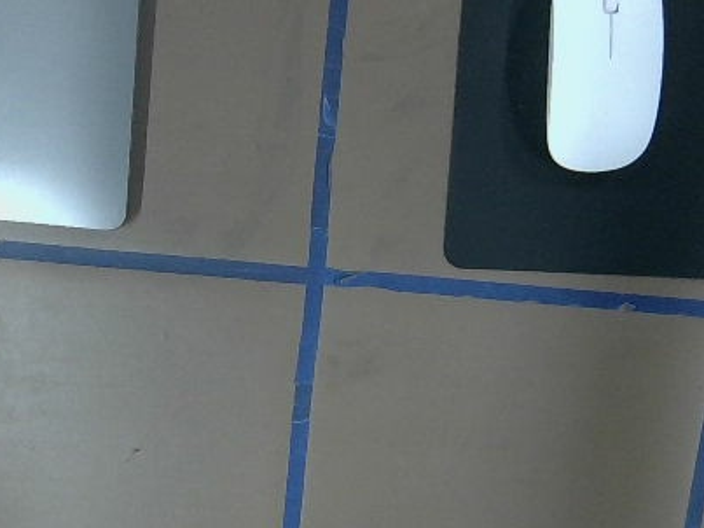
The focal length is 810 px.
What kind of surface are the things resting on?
They are on a flat brownish-grey surface marked with strips of blue tape.

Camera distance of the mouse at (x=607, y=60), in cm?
43.7 cm.

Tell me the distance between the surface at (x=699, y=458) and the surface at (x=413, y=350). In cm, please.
18.3 cm.

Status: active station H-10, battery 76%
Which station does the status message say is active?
The active station is H-10.

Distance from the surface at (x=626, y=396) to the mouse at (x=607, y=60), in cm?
18.8 cm.

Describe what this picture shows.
A white computer mouse on a black mat and the corner of a flat silver object sit on a brownish surface divided by blue tape lines.

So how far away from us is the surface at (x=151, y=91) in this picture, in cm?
44.1 cm.

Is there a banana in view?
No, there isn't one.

